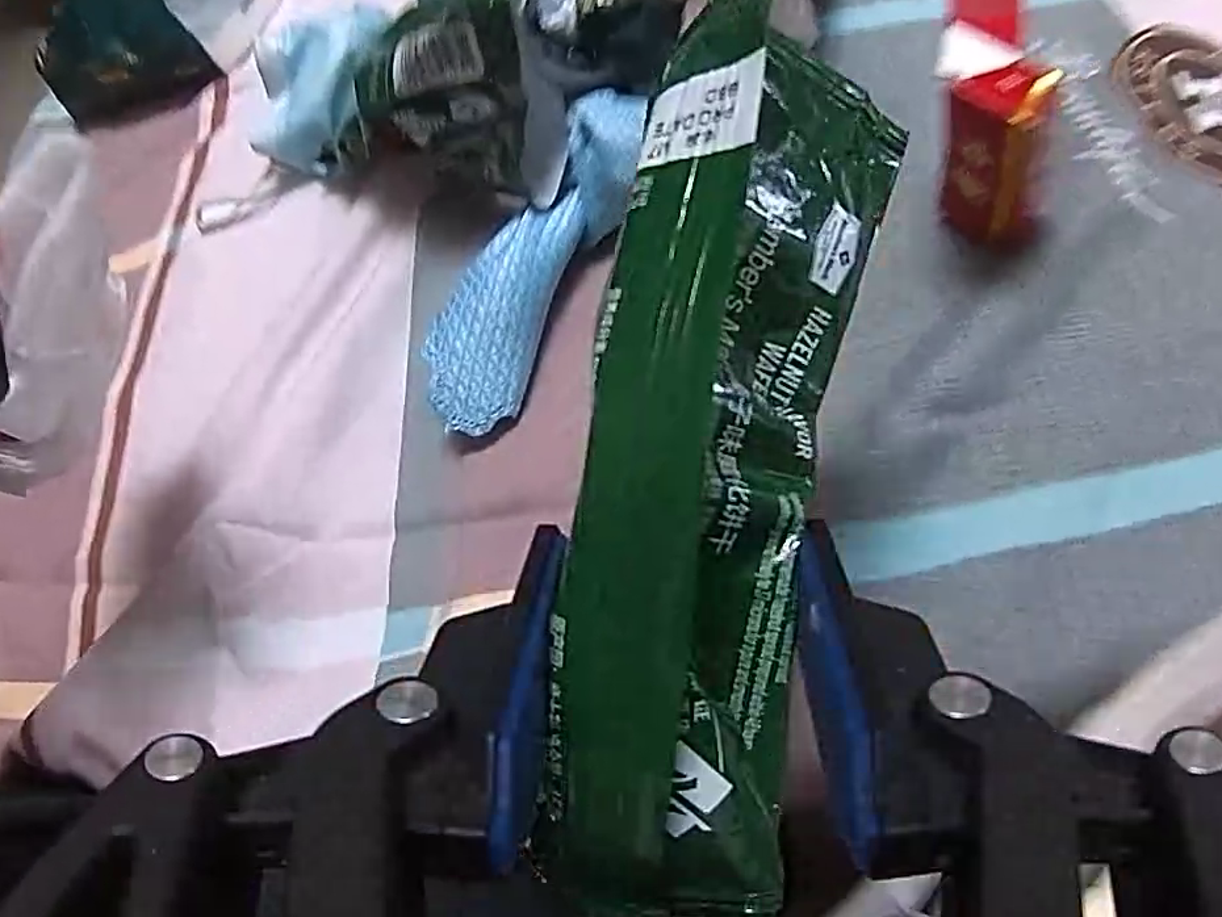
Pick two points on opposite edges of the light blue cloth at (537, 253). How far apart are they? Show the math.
Actual size ≈ 11.5 cm
Edge pixels: (445, 425), (624, 94)
Size in the image = √((624 − 445)² + (425 − 94)²) = 376 px
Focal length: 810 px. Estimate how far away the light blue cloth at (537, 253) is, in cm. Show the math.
Depth = focal length × actual size ÷ size in the image = 810 × 11.5 ÷ 376 = 24.8 cm
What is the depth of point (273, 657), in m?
0.20
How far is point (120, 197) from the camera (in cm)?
34.8
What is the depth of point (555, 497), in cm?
21.6
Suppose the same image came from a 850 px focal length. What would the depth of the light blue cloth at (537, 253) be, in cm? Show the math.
Depth = focal length × actual size ÷ size in the image = 850 × 11.5 ÷ 376 = 26.0 cm
